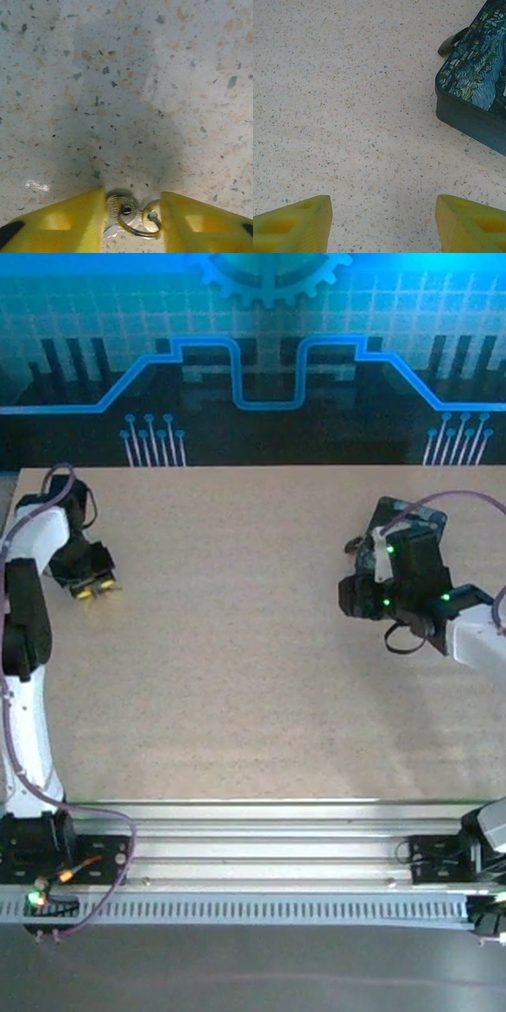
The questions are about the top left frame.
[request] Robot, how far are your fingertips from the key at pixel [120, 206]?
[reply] about 8 mm
